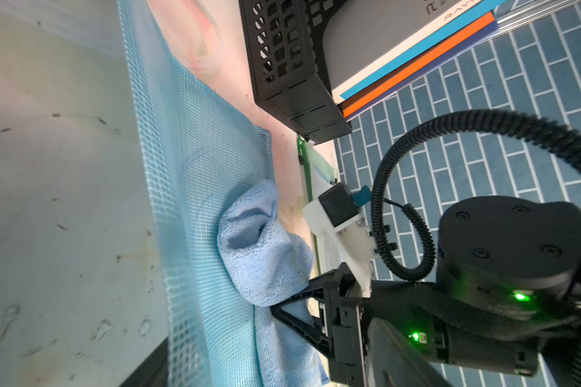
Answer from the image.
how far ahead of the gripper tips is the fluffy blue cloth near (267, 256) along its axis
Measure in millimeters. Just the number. 96
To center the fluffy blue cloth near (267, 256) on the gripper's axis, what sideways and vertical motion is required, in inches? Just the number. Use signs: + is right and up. -0.5, -1.9
